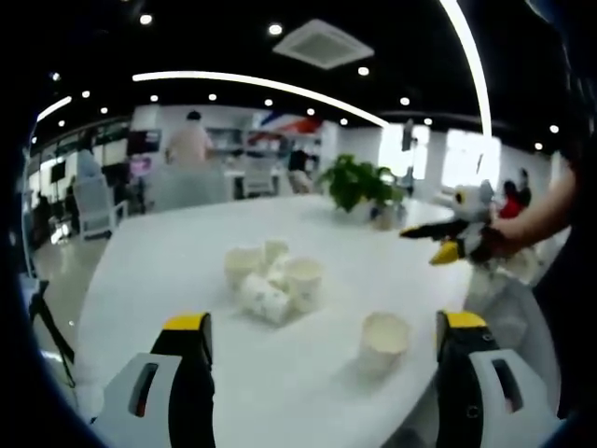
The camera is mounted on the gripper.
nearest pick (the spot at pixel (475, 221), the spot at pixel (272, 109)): The spot at pixel (475, 221).
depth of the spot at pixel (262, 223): 79.5cm.
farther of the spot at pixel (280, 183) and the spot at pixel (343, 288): The spot at pixel (280, 183).
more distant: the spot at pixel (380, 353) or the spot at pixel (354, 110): The spot at pixel (354, 110).
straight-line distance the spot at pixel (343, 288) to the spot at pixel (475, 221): 30.6cm.
